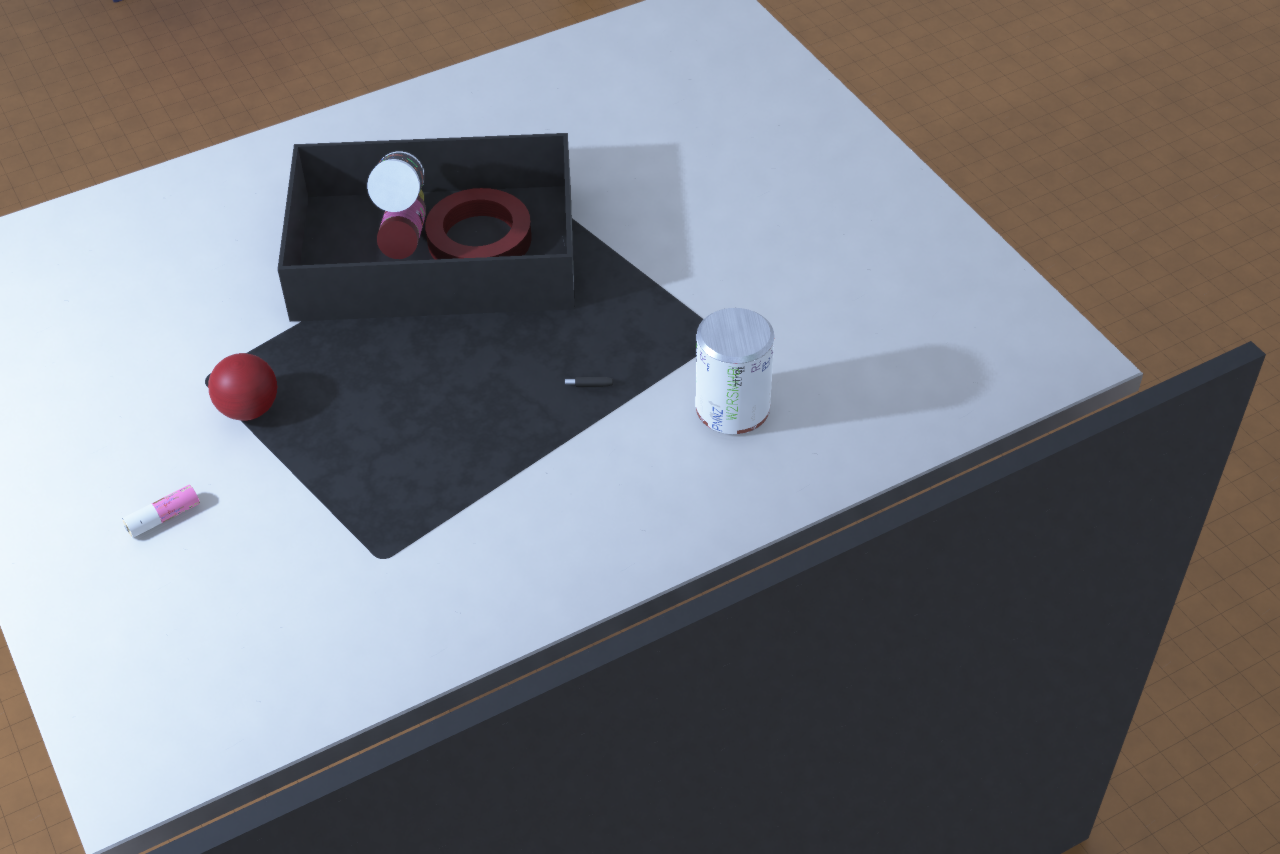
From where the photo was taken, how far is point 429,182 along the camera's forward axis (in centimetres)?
194.7

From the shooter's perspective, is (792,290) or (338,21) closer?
(792,290)

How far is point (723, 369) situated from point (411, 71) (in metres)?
1.94

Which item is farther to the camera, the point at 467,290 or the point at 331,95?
the point at 331,95

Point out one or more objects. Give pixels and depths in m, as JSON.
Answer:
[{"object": "bottle", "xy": [396, 181], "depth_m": 1.762}]

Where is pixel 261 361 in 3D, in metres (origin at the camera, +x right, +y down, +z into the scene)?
(-0.372, -0.064, 1.710)

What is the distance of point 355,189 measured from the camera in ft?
6.39

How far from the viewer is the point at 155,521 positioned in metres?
1.64

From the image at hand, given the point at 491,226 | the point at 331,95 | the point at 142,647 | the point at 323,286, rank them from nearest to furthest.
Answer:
1. the point at 142,647
2. the point at 323,286
3. the point at 491,226
4. the point at 331,95

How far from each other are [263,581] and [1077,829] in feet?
3.84

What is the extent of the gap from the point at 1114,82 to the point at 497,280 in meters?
1.94

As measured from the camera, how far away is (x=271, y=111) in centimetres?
332.2

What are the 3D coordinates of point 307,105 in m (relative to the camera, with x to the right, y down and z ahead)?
(-0.637, -0.616, 3.332)

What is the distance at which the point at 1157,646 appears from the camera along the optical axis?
6.394ft

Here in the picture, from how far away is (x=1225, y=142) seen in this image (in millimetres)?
3220

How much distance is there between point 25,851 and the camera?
2.29 metres

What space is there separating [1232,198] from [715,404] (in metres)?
1.78

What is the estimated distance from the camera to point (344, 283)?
178.9 cm
